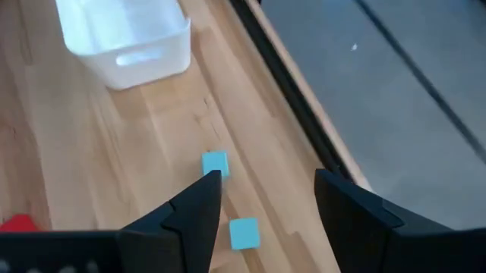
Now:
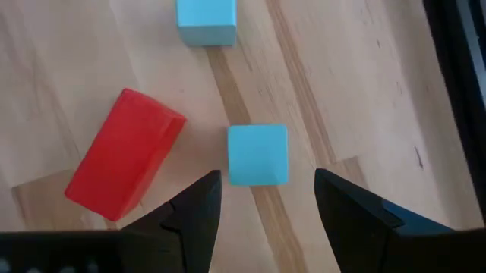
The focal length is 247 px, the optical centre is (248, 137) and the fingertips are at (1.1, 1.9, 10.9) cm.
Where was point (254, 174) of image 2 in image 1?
[243, 242]
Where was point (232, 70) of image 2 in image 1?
[226, 189]
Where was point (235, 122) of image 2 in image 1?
[231, 218]
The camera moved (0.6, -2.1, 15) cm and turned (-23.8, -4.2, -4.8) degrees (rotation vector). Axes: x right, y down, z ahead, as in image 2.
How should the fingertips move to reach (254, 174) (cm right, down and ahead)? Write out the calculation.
Same point in image 1: (243, 242)
Lens distortion: small
Corrected for the turn = (243, 242) rotated by (23.8, 4.2, 4.8) degrees = (257, 134)
Parallax in y = 134 - 174 = -40 px
Pixels from centre = 134 - 137 = -3 px
Depth = (focal length * move down - pixels from centre * move ahead) / parallax = (247 * (-2.1) - (-3) * 15) / (-40) = (-518.7 - (-45)) / (-40) = -473.7 / (-40) = 11.8 cm
Right of the camera = (x - centre x) * depth / focal length = (254 - 248) * 11.8 / 247 = 0.3 cm
Down from the camera = (y - centre y) * depth / focal length = (174 - 137) * 11.8 / 247 = 1.8 cm
From the fingertips = (right, down, depth) - fingertips = (0.3, 1.8, 11.8) - (1.1, 1.9, 10.9) = (-0.8, -0.1, 0.9) cm
Is that point where the fingertips would close? maybe
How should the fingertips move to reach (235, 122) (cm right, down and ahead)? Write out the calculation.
Same point in image 1: (231, 218)
Lens distortion: small, but the shift is too small to rely on once the turn is undone
Depth by eye ≈ 15.2 cm
Right of the camera = (x - centre x) * depth / focal length = (235 - 248) * 15.2 / 247 = -0.8 cm
Down from the camera = (y - centre y) * depth / focal length = (122 - 137) * 15.2 / 247 = -0.9 cm
From the fingertips = (right, down, depth) - fingertips = (-0.8, -0.9, 15.2) - (1.1, 1.9, 10.9) = (-1.9, -2.8, 4.3) cm
Is that point where the fingertips would close? no
